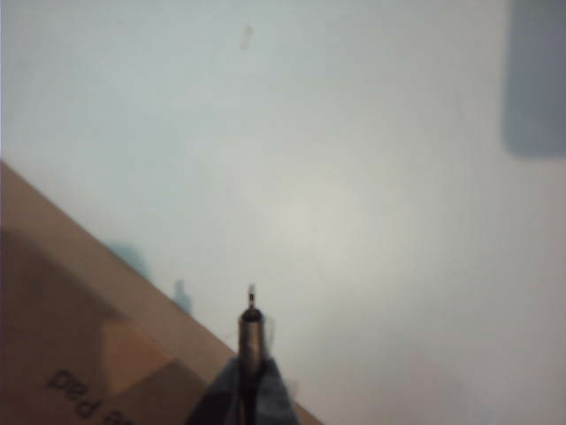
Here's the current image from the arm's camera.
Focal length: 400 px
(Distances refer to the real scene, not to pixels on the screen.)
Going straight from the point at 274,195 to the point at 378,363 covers 10.2 cm.
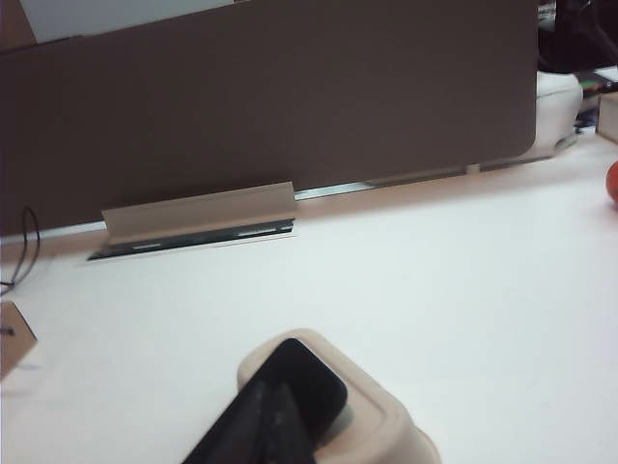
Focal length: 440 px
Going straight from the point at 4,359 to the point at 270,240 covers 37.9 cm.
